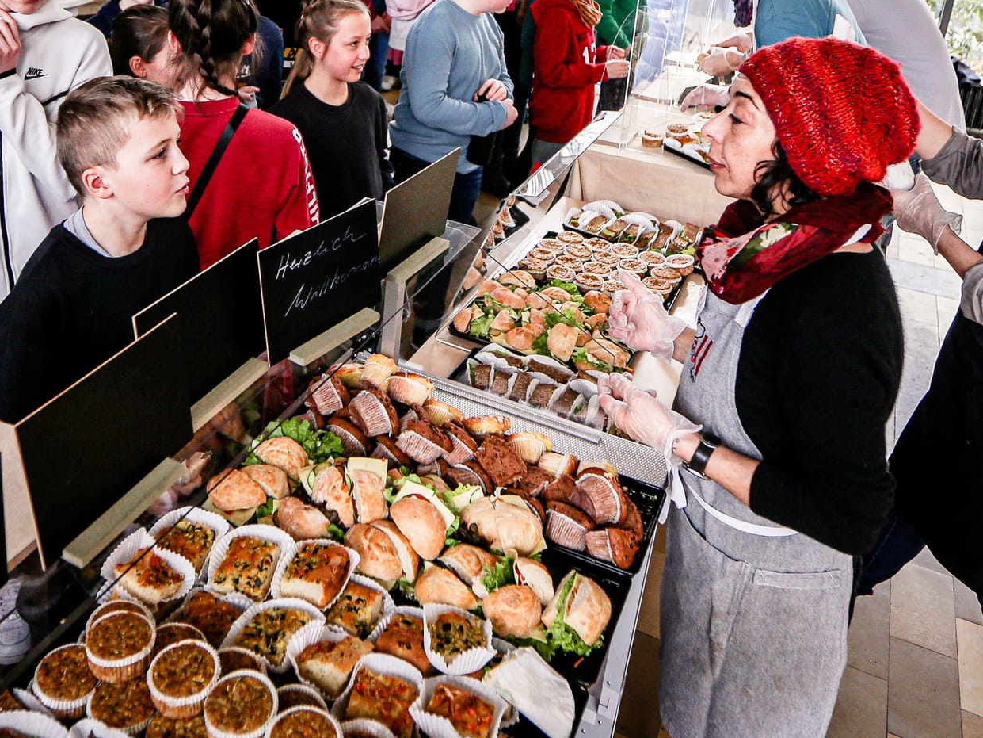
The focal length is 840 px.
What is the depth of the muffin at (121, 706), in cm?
126.5
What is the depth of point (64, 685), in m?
1.256
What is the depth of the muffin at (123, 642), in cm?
130.1
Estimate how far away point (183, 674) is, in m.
1.288
